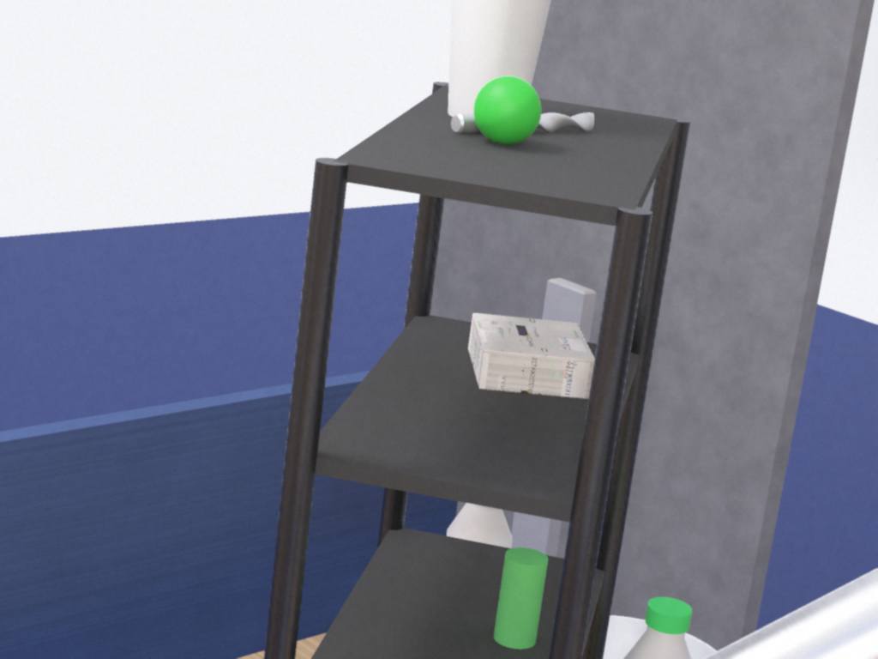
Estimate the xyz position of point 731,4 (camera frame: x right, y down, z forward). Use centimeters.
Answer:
(49.7, -55.1, 305.8)

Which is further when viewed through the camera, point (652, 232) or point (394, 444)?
point (652, 232)

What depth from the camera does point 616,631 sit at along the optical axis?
152.7cm

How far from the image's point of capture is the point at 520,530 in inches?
130.72

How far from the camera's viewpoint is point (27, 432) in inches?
55.93

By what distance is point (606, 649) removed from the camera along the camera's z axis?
4.995ft

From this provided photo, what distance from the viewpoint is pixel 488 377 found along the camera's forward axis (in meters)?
1.146

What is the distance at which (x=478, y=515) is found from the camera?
1.504 m

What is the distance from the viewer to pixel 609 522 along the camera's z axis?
1302 millimetres

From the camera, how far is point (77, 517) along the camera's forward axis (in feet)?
4.817

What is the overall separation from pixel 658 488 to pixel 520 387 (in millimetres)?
2192

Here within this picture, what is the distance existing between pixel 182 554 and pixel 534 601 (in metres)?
0.482

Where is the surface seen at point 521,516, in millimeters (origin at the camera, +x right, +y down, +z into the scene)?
(152, 345, 3315)

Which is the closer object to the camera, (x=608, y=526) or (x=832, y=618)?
(x=832, y=618)

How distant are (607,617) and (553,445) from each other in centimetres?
30.4

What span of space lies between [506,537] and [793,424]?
5.538 ft

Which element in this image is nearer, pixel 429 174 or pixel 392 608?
pixel 429 174
